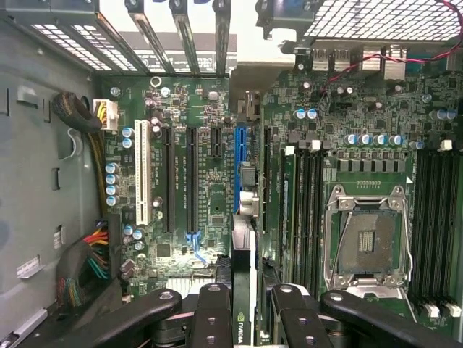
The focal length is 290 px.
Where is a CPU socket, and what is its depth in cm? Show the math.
Location: (367, 257)
Edge pixels: (367, 293), (369, 196)
Size in pixels = √((369 − 367)² + (293 − 196)²) = 97 px
Physical size ≈ 8.7 cm
Depth = focal length × physical size ÷ size in pixels = 290 × 8.7 ÷ 97 = 26.0 cm
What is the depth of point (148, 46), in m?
0.178
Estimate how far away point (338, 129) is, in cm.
25.0
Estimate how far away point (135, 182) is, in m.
0.237
